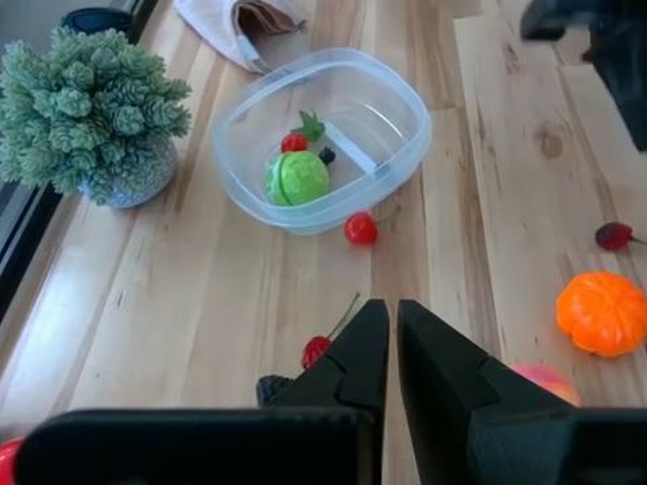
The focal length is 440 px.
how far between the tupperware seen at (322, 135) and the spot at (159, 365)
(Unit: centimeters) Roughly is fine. 25cm
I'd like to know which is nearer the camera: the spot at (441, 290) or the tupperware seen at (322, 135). the spot at (441, 290)
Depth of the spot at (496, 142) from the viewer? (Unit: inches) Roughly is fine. 15in
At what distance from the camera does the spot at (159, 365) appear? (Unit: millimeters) 338mm
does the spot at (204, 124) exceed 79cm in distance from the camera nope
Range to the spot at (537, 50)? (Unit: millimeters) 423mm
